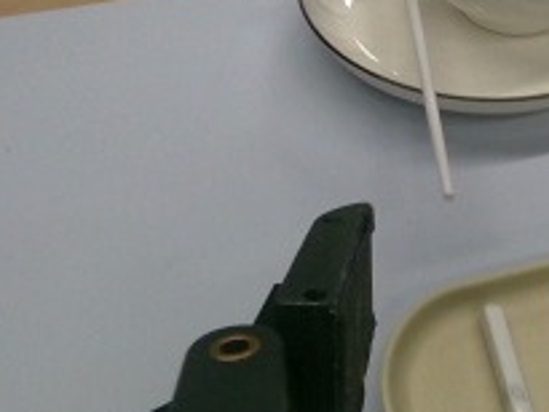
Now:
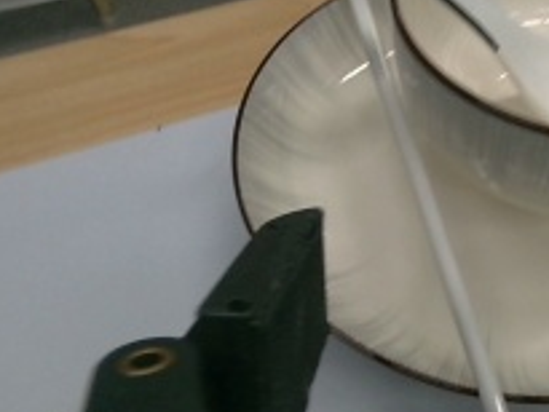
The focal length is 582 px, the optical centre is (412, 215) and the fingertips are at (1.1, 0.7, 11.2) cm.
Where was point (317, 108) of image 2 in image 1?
out of view
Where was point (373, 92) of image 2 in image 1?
out of view
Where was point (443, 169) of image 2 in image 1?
[434, 2]
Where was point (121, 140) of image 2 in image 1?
out of view
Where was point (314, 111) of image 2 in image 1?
out of view
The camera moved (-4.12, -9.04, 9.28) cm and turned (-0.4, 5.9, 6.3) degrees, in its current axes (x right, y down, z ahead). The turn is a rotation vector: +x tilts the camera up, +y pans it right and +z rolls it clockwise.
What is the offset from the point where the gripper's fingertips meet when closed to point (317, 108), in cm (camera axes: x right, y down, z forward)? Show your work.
Same point in image 1: out of view, so can't triangulate
Depth by eye ≈ 21.0 cm
Right of the camera = (x - centre x) * depth / focal length = (317 - 412) * 21.0 / 582 = -3.4 cm
Down from the camera = (y - centre y) * depth / focal length = (108 - 215) * 21.0 / 582 = -3.9 cm
From the fingertips = (right, down, depth) - fingertips = (-3.4, -3.9, 21.0) - (1.1, 0.7, 11.2) = (-4.5, -4.6, 9.8) cm
Would the fingertips close on that exact spot? no
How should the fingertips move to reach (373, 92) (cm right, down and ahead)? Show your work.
Same point in image 1: out of view, so can't triangulate
Depth by eye ≈ 22.0 cm
Right of the camera = (x - centre x) * depth / focal length = (373 - 412) * 22.0 / 582 = -1.5 cm
Down from the camera = (y - centre y) * depth / focal length = (92 - 215) * 22.0 / 582 = -4.6 cm
From the fingertips = (right, down, depth) - fingertips = (-1.5, -4.6, 22.0) - (1.1, 0.7, 11.2) = (-2.6, -5.3, 10.8) cm
Would the fingertips close on that exact spot? no
